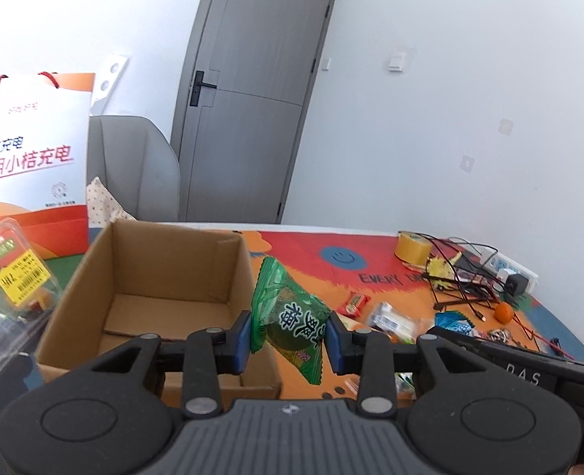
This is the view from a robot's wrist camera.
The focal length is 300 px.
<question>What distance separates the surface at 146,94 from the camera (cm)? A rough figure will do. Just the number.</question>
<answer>149</answer>
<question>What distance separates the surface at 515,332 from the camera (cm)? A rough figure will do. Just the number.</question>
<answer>44</answer>
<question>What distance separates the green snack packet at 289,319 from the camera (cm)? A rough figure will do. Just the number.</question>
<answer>13</answer>
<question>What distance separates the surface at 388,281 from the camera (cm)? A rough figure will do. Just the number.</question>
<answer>52</answer>
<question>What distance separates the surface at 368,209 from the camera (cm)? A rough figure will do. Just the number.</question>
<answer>137</answer>
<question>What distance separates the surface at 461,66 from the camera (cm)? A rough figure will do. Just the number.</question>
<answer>85</answer>
